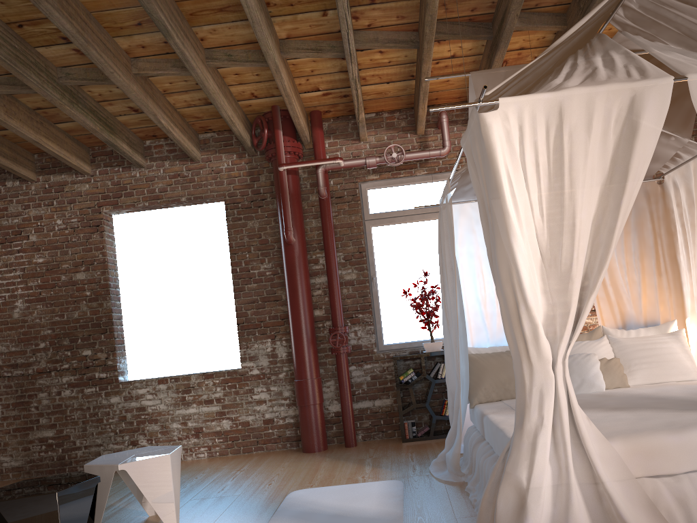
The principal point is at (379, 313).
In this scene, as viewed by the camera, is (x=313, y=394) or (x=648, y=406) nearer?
(x=648, y=406)

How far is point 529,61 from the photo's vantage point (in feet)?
18.0

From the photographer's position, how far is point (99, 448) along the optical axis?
625cm

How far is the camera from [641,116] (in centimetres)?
264

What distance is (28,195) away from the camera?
6334mm

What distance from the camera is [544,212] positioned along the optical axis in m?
2.72

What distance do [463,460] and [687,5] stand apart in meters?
3.28

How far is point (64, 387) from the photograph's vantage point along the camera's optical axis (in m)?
6.27

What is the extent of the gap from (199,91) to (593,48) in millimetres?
3528

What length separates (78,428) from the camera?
6.26 meters

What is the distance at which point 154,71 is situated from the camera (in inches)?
186

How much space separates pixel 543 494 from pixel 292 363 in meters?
3.99

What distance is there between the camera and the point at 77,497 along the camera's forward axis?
3.19 meters

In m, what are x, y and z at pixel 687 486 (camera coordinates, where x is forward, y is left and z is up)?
(2.73, -1.41, -0.79)

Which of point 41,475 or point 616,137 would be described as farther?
point 41,475

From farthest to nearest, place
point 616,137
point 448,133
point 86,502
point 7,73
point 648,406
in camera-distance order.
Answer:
point 448,133 → point 7,73 → point 648,406 → point 86,502 → point 616,137

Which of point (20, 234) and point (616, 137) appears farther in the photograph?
point (20, 234)

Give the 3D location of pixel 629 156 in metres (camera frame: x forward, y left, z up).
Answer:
(2.64, -1.10, 0.69)

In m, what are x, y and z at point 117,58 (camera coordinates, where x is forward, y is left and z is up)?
(4.44, 1.94, 1.88)

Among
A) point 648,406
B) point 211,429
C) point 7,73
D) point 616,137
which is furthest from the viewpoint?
point 211,429

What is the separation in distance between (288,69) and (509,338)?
11.2ft

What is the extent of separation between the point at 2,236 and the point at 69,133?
4.55ft

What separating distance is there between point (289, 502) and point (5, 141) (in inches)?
181
